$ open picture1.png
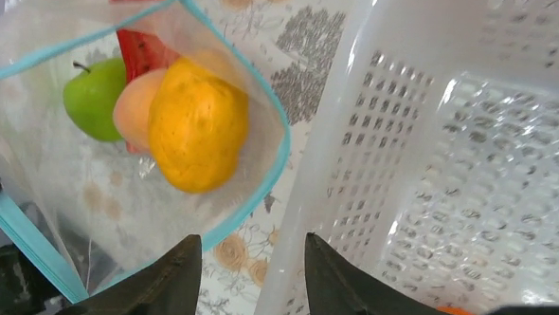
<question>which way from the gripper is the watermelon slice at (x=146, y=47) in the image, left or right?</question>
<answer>left</answer>
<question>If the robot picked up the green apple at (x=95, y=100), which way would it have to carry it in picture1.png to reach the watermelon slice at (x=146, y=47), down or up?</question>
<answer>up</answer>
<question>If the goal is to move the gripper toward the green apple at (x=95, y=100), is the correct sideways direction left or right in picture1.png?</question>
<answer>left</answer>
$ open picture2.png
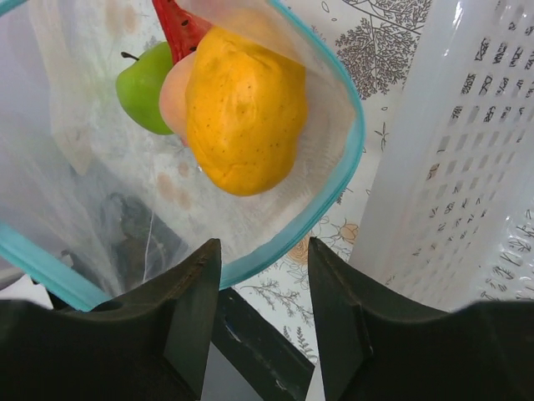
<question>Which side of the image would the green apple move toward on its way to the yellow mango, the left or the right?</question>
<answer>right</answer>
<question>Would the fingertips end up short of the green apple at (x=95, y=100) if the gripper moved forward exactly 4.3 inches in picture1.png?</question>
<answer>yep</answer>
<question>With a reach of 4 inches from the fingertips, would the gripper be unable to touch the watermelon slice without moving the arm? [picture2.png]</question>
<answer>yep</answer>
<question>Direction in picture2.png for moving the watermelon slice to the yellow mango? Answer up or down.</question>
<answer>down</answer>
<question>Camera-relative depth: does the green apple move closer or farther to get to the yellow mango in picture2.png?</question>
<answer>closer</answer>
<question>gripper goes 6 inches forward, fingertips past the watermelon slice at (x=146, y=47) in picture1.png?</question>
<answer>nope</answer>
